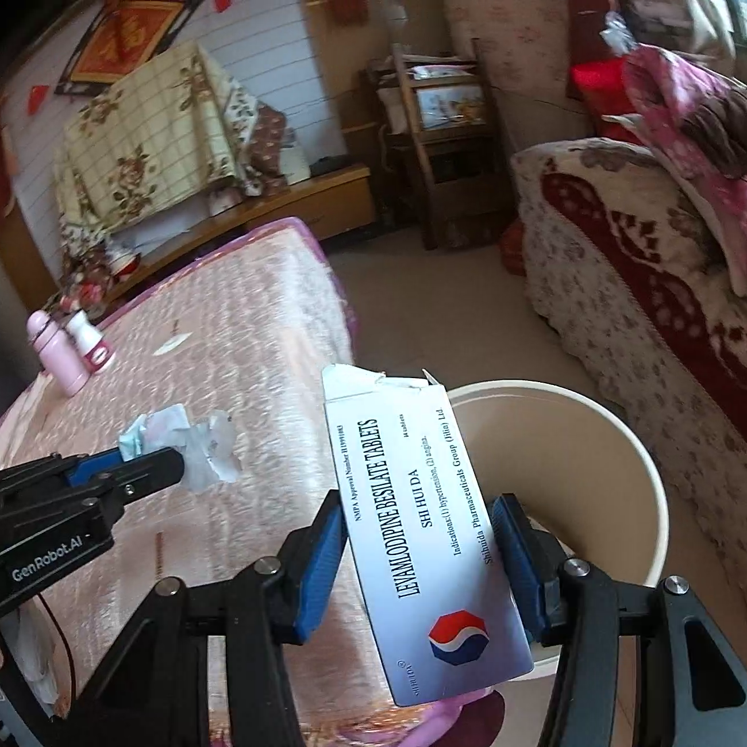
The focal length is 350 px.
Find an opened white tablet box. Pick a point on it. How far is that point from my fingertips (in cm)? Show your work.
Where the fingertips would meet: at (420, 502), depth ≈ 12.9 cm
Opened white tablet box: at (412, 518), depth ≈ 10.4 cm
Ahead = object depth - fingertip depth = 10.4 - 12.9 = -2.5 cm
Right of the fingertips ≈ -0.3 cm
Down from the fingertips ≈ -0.2 cm
Total distance = √(ahead² + right² + down²) = √((-2.5)² + (-0.3)² + (-0.2)²) = 2.5 cm
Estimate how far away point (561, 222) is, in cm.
60.1
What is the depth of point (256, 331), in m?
0.345
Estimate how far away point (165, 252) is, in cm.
118.3
